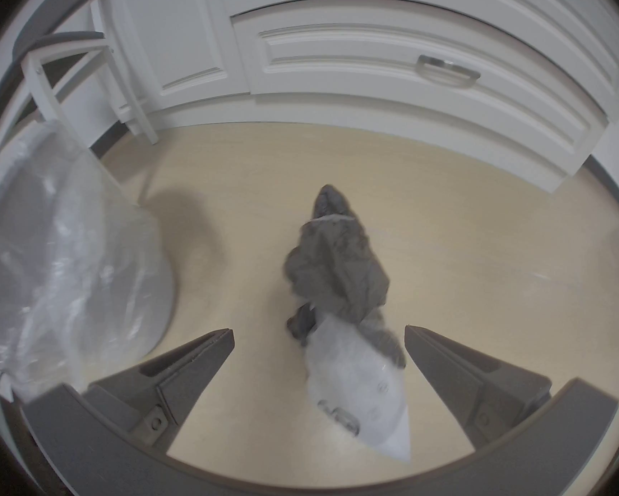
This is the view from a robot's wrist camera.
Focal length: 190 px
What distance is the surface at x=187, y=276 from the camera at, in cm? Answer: around 24.1 cm
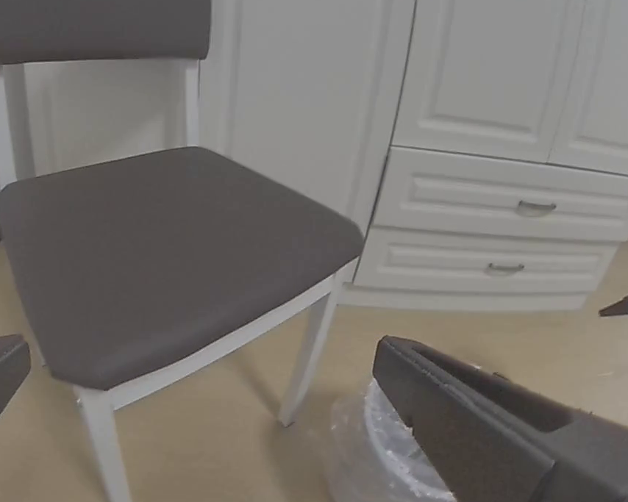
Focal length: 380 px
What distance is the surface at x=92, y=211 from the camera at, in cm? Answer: around 40.5 cm
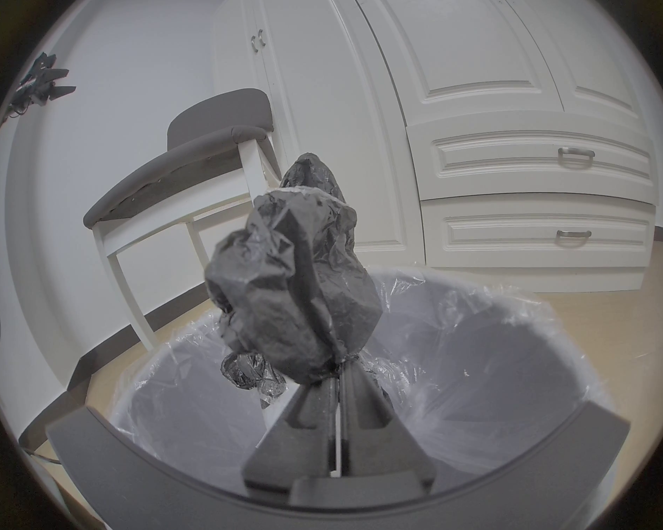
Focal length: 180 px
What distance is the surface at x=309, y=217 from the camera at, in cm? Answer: around 6.7 cm
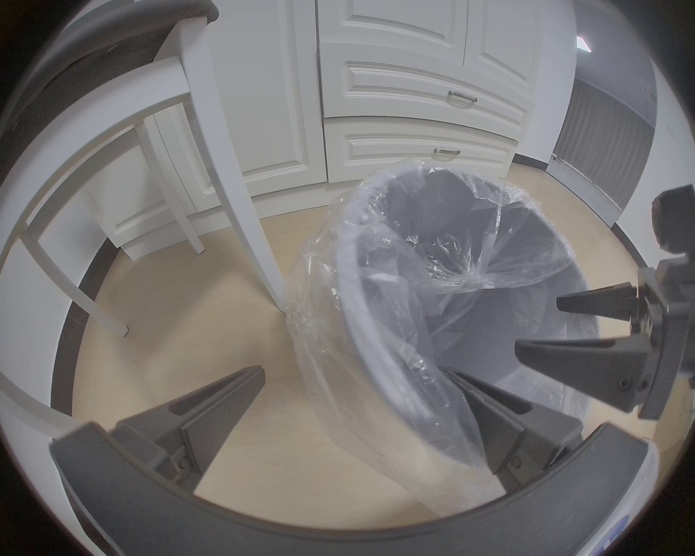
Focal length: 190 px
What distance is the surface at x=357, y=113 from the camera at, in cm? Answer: around 36.8 cm
